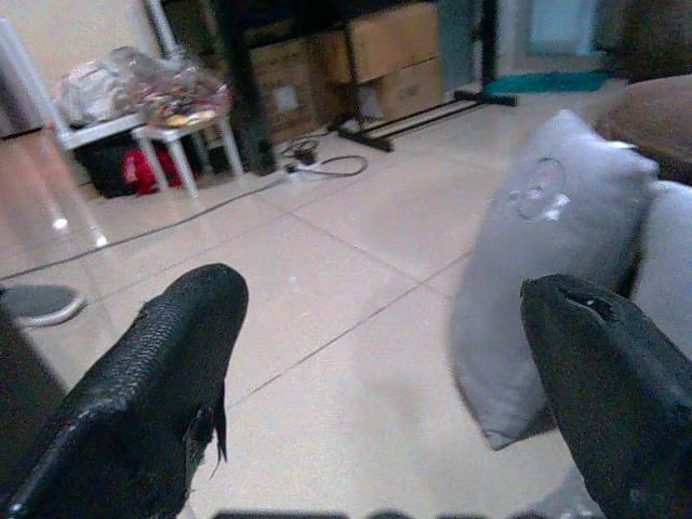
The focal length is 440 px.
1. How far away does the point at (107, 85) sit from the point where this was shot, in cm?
The point at (107, 85) sits about 168.1 cm away.
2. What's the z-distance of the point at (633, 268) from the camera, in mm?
About 474 mm.
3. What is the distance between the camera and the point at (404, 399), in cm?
I'd estimate 72.5 cm.
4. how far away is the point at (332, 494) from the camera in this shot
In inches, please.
The depth is 23.9 in.
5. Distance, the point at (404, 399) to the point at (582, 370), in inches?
My estimate is 26.9 in.
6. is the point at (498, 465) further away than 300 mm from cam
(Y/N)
Y
